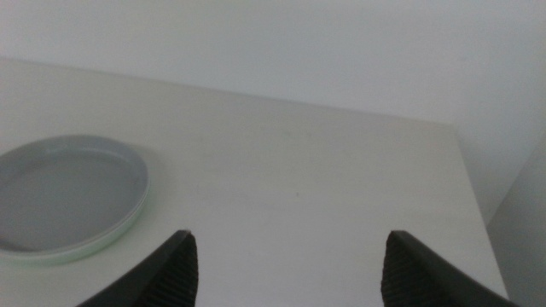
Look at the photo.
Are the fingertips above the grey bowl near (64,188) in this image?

no

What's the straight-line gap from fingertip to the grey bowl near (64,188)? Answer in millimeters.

411

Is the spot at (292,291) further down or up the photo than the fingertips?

down

